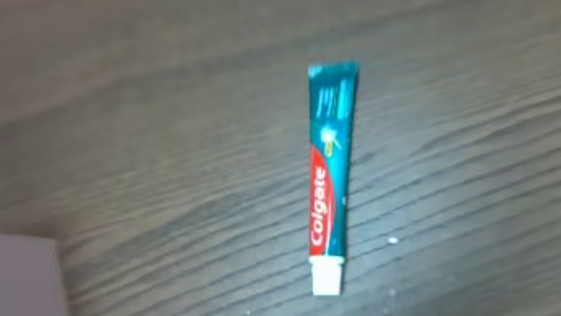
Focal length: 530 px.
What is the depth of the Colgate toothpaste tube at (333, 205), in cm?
33.6
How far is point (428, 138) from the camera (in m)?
0.334
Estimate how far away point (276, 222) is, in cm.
33.3
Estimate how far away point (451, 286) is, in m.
0.319
